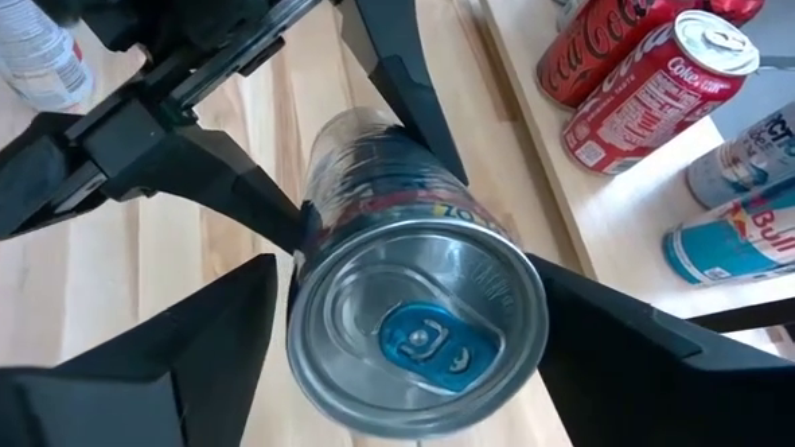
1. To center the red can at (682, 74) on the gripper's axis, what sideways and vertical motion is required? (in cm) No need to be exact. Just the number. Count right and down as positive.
19, -3
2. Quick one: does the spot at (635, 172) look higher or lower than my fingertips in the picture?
higher
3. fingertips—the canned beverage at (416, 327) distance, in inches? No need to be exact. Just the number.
1
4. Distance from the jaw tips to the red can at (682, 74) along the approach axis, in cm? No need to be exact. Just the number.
19
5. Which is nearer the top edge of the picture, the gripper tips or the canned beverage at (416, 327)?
the gripper tips
